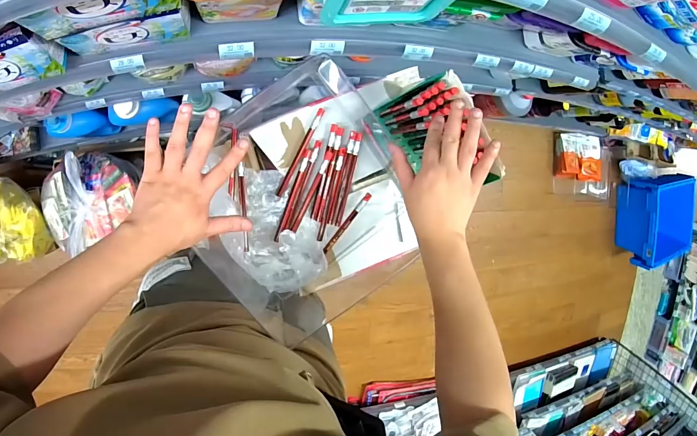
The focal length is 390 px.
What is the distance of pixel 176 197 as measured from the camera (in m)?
0.391

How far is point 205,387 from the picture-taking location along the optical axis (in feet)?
0.863

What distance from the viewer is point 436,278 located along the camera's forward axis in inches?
17.21

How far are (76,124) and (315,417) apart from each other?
0.886 metres

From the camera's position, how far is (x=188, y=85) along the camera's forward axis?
71.9 centimetres

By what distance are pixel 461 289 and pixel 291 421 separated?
0.238m

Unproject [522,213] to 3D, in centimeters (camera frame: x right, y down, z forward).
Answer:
(79.7, -3.3, 163.4)

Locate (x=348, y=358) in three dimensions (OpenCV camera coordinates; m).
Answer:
(0.010, 0.586, 1.545)

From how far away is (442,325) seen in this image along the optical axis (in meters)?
0.419

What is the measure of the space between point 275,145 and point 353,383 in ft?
4.233

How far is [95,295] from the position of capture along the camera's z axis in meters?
0.303

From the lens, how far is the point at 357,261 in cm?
66.4

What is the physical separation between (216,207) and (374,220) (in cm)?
27.1

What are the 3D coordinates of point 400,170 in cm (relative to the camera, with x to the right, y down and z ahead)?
(6.7, -6.0, 48.6)

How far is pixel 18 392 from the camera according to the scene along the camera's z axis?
21.8cm

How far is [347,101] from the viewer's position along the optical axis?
0.600 m

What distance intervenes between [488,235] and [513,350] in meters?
0.627

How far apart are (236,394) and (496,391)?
26.7 cm
